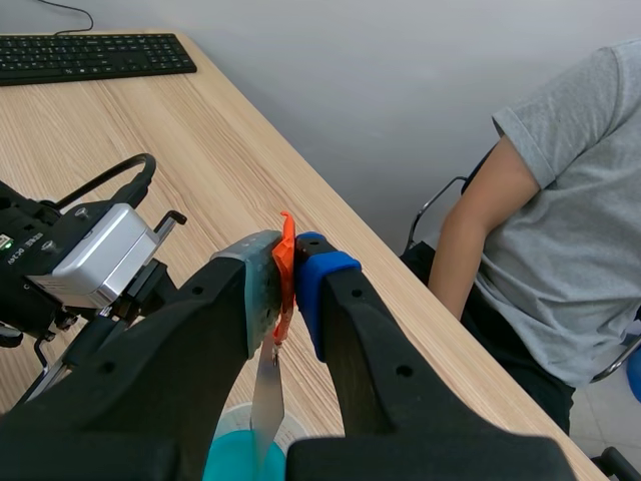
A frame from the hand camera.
- distance between the spot at [416, 299] and the spot at [35, 127] (millimeters): 573
- the spot at [416, 299] depth from viewpoint (millimeters): 529
- closer to camera (the spot at [123, 174] vs the spot at [299, 276]): spot at [299, 276]
- the spot at [432, 360] range from camera (millimeters): 474
- camera depth of the spot at [54, 156] (millimeters): 512
- further back: the spot at [136, 376] or the spot at [35, 127]: spot at [35, 127]
